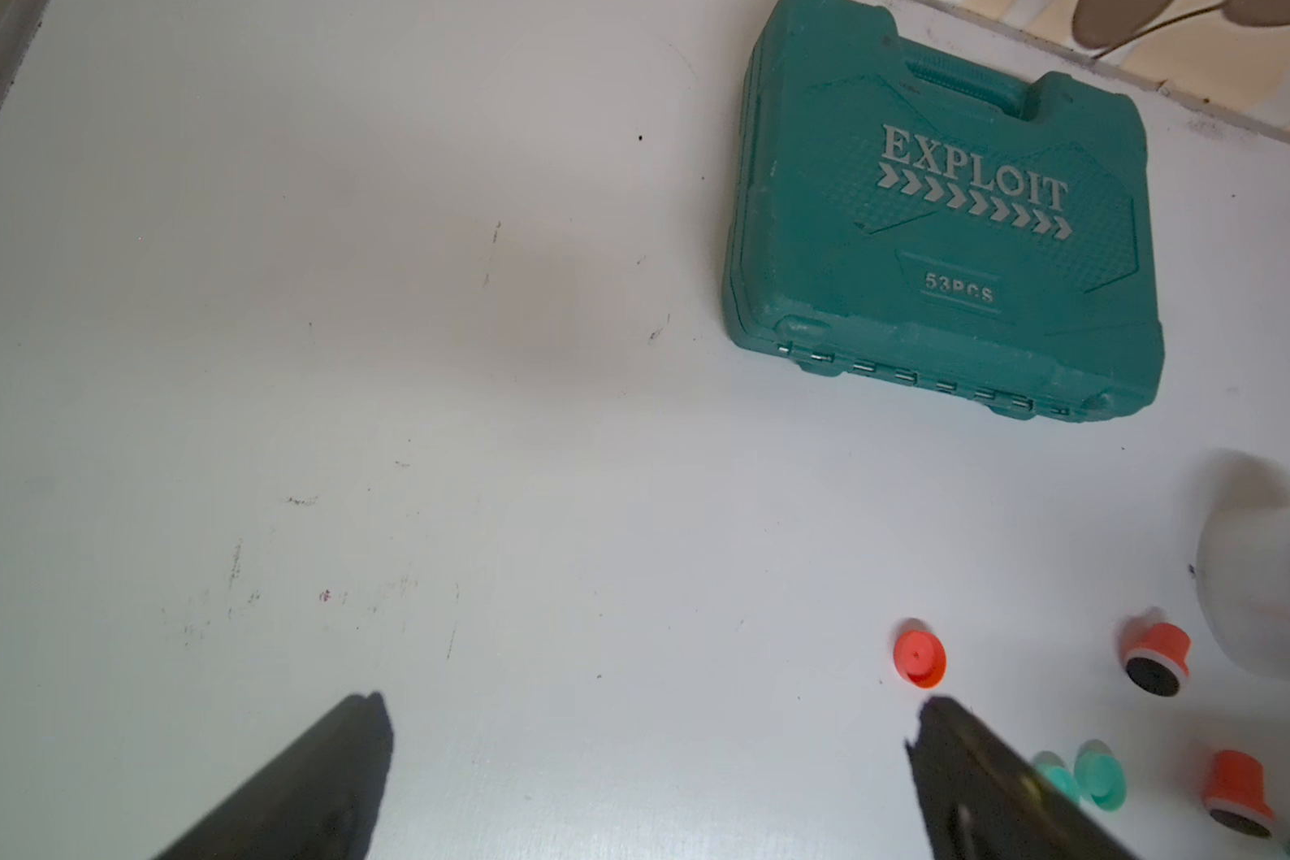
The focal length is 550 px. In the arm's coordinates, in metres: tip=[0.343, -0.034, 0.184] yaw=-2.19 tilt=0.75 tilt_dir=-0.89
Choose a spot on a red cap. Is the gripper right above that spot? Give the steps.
Red cap: at (921, 653)
Where the gripper would land: (562, 624)
Gap right in the picture ≈ 0.190 m
Gap up in the picture ≈ -0.017 m
Picture right, in the arm's axes = (cos(yaw), sin(yaw)) = (cos(-2.19), sin(-2.19)) = (-0.580, -0.814)
Picture up, in the arm's axes = (-sin(yaw), cos(yaw)) = (0.814, -0.580)
Move = gap right * picture right + gap up * picture up = 0.190 * (-0.580, -0.814) + (-0.017) * (0.814, -0.580) = (-0.124, -0.145) m
Target = tip + move = (0.343, -0.034) + (-0.124, -0.145) = (0.219, -0.179) m
Length of the move = sqrt((-0.124)^2 + (-0.145)^2) = 0.191 m
Lined up (within 0.02 m)? 0.191 >= 0.02, so no
